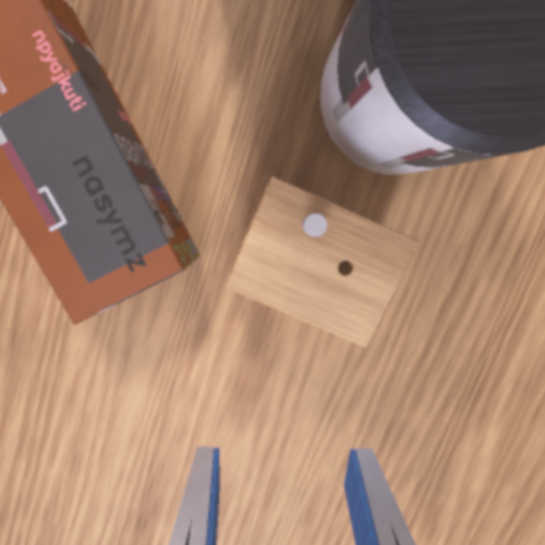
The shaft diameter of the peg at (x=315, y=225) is 0.3 inches.
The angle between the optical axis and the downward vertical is 9°.
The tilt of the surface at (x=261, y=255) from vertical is 90°.
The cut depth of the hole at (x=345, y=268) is 0.3 inches.
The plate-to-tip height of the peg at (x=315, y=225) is 0.3 inches.
